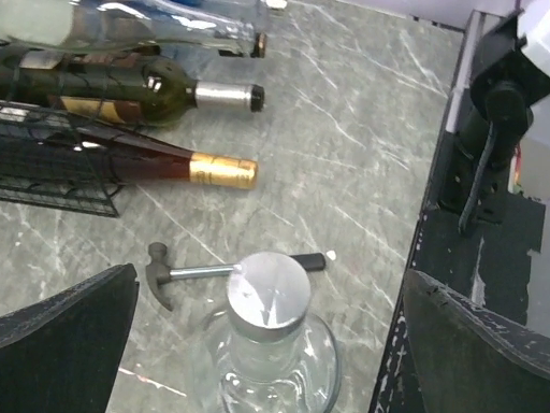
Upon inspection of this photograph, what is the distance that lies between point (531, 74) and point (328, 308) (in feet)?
0.919

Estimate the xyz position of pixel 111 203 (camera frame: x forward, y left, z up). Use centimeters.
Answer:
(45.6, 15.9, 0.2)

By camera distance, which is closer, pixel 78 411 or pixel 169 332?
pixel 78 411

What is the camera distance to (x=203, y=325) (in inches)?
16.15

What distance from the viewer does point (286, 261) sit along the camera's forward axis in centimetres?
18.5

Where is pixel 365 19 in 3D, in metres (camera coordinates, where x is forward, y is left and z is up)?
(0.686, -0.134, 0.273)

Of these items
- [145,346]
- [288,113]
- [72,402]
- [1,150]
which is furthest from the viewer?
[288,113]

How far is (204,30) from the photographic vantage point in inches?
16.78

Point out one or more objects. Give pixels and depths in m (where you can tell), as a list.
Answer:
- gold cap (222,170): 0.450 m
- clear wine bottle (265,356)
- small hammer (198,272): 0.433 m

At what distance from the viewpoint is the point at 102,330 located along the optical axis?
12.3cm

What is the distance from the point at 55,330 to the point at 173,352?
0.319 m

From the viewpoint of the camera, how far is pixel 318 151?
536 mm

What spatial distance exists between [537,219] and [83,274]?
1.532 feet

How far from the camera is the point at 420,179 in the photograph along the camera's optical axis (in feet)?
1.699

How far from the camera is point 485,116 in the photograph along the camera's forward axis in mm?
458

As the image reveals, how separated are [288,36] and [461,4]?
27.9 cm

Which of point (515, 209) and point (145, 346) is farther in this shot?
point (515, 209)

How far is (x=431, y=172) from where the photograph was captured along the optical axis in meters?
0.528
